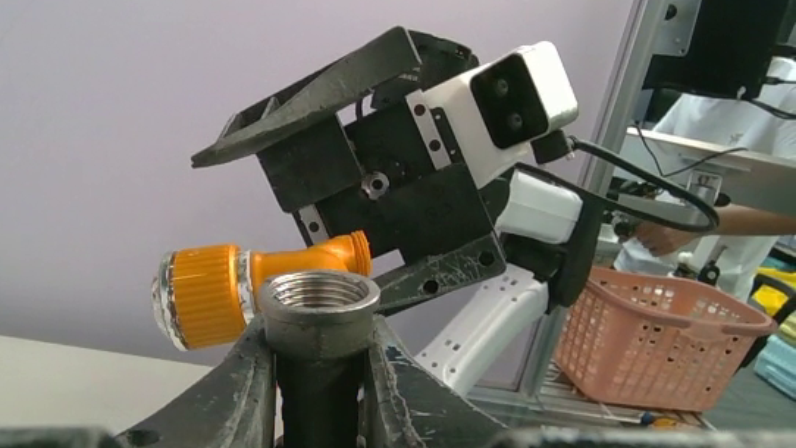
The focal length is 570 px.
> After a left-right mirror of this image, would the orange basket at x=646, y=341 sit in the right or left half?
left
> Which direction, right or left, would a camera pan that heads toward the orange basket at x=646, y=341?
right
